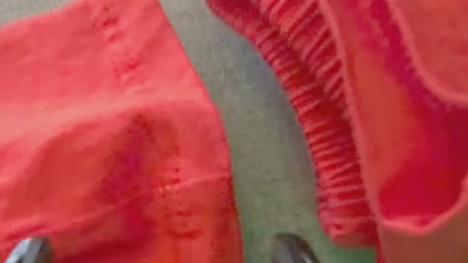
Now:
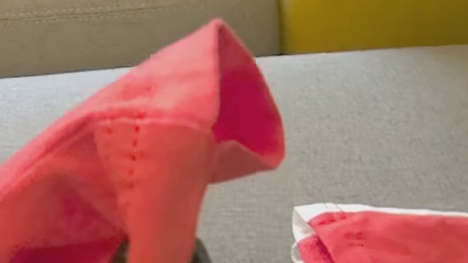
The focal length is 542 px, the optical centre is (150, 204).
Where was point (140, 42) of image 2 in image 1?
out of view
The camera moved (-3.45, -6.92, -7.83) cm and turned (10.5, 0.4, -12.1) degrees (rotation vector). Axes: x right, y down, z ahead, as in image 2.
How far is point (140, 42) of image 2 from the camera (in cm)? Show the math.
Match in image 1: out of view, so can't triangulate
Estimated depth: about 50.9 cm
